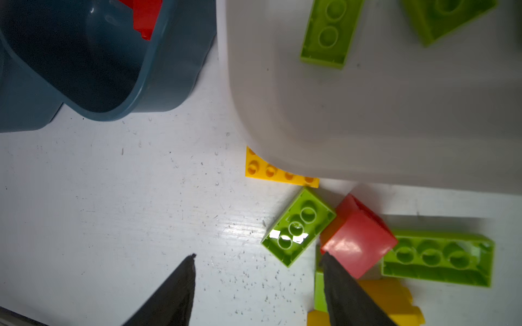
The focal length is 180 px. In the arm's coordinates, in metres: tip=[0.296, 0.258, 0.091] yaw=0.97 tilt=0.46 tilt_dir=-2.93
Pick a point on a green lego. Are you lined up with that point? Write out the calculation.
Green lego: at (308, 214)
Spot straight below the gripper: (285, 209)
Offset right in the image ≈ 0.020 m
Offset up in the image ≈ -0.002 m
Image right, in the arm's axes = (cos(yaw), sin(yaw)) = (cos(0.97), sin(0.97)) = (0.565, 0.825)
Image up, in the arm's axes = (-sin(yaw), cos(yaw)) = (-0.825, 0.565)
Move = offset right × image right + offset up × image up = 0.020 × (0.565, 0.825) + (-0.002) × (-0.825, 0.565) = (0.013, 0.015) m
Goal = tip + move = (0.296, 0.258) + (0.013, 0.015) = (0.309, 0.273) m
Length of the move = √(0.013² + 0.015²) = 0.01985 m
Lined up (within 0.02 m)? 0.01985 < 0.02, so yes
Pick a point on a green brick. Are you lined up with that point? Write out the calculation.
Green brick: at (334, 15)
Spot straight below the gripper: (285, 209)
Offset right in the image ≈ 0.031 m
Offset up in the image ≈ 0.135 m
Image right, in the arm's axes = (cos(yaw), sin(yaw)) = (cos(0.97), sin(0.97)) = (0.565, 0.825)
Image up, in the arm's axes = (-sin(yaw), cos(yaw)) = (-0.825, 0.565)
Move = offset right × image right + offset up × image up = 0.031 × (0.565, 0.825) + 0.135 × (-0.825, 0.565) = (-0.094, 0.102) m
Goal = tip + move = (0.296, 0.258) + (-0.094, 0.102) = (0.202, 0.360) m
Length of the move = √((-0.094)² + 0.102²) = 0.139 m
Lined up (within 0.02 m)? 0.139 ≥ 0.02, so no
